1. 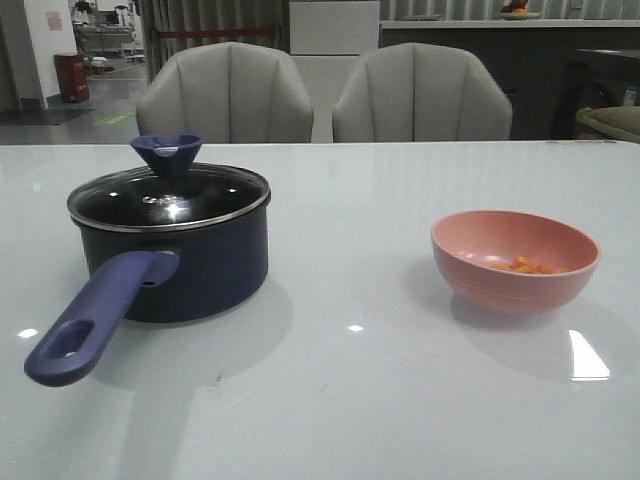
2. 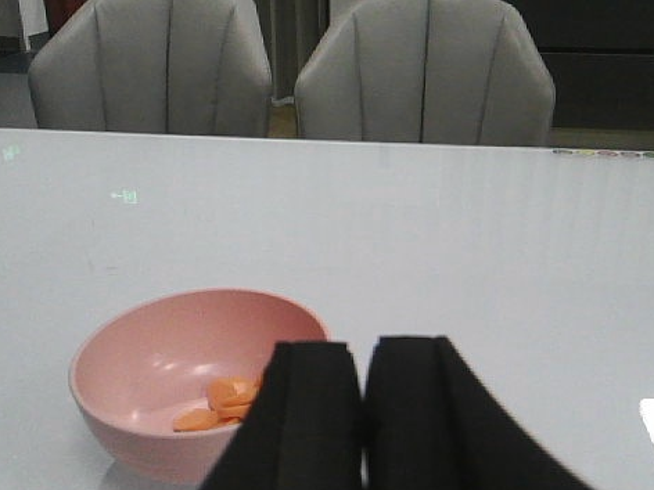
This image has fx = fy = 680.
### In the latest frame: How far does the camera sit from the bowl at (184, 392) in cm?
Estimated at 41.8 cm.

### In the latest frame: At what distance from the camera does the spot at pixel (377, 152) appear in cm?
I'd estimate 88.0 cm.

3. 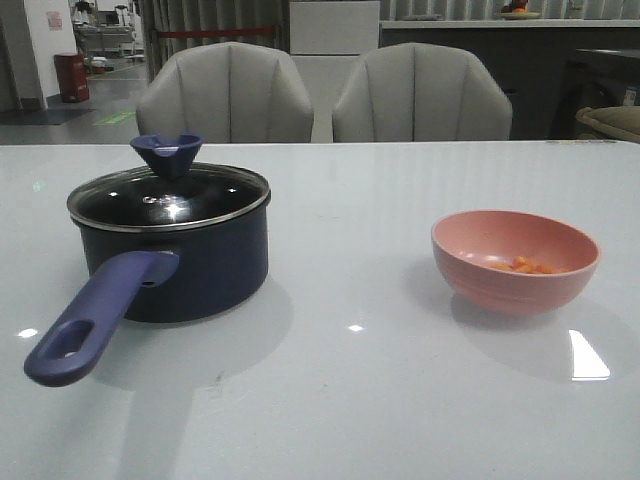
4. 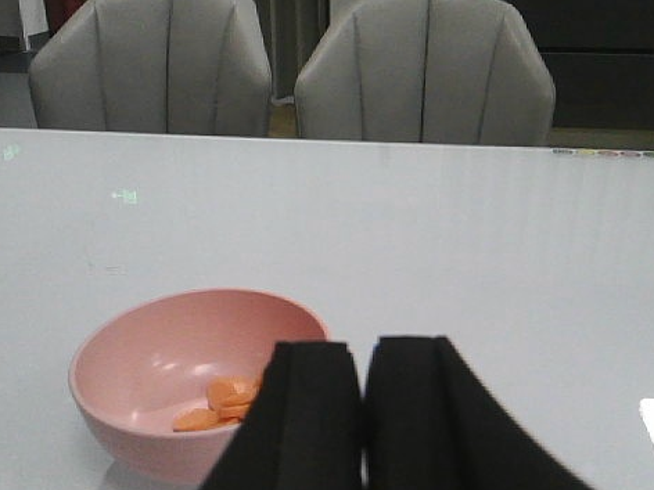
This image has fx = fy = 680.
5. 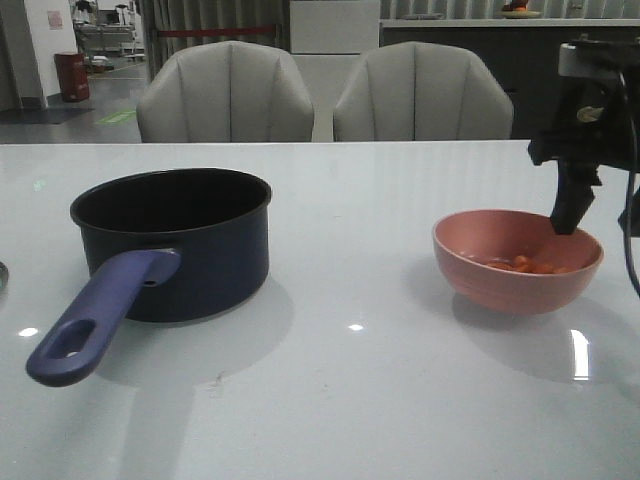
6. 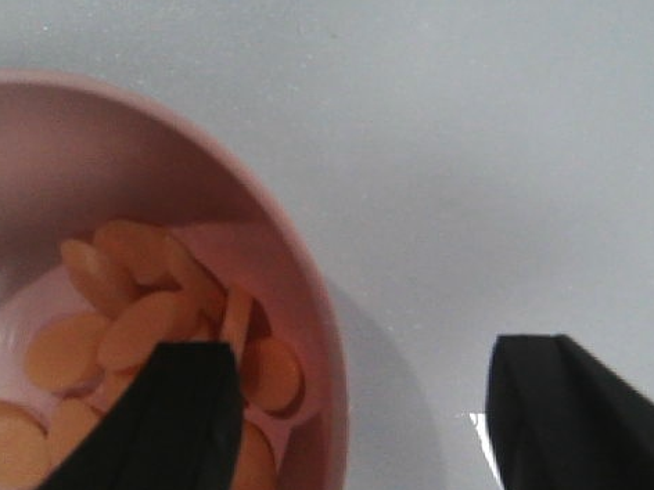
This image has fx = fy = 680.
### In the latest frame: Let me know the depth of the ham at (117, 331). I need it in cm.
17.9 cm, roughly.

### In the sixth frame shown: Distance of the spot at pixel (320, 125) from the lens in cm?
Roughly 18.6 cm.

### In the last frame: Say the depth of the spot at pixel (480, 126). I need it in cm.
18.5 cm from the camera.

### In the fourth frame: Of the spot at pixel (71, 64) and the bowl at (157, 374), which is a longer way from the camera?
the spot at pixel (71, 64)

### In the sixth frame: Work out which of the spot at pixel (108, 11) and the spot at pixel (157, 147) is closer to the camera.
The spot at pixel (157, 147).

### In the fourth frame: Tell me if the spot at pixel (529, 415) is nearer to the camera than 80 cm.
yes

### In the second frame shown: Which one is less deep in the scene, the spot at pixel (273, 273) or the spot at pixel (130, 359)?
the spot at pixel (130, 359)

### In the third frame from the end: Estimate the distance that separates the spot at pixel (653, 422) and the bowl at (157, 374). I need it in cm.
Roughly 29.4 cm.

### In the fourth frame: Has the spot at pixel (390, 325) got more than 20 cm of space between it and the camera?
yes

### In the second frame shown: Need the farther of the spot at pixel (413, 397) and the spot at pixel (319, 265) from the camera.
The spot at pixel (319, 265) is further away.

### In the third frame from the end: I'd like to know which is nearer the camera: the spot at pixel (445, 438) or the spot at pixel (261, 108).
The spot at pixel (445, 438) is closer to the camera.

